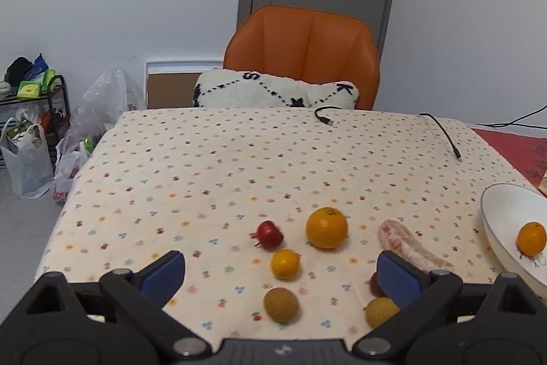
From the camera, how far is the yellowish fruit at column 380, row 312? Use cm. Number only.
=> 21.1
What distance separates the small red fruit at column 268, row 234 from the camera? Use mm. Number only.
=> 272
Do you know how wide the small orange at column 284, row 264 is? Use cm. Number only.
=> 2.4
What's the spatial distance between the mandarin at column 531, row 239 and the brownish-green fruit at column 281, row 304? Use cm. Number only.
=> 30.0
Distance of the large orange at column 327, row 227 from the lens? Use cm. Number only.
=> 27.6
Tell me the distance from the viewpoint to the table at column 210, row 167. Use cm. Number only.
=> 37.9
